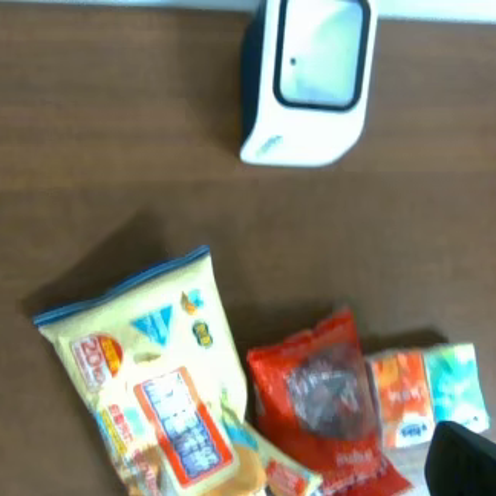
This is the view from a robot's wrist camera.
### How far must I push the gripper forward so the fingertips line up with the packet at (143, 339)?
227 millimetres

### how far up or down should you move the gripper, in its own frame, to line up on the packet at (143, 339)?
123 millimetres down

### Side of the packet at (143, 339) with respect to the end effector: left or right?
left

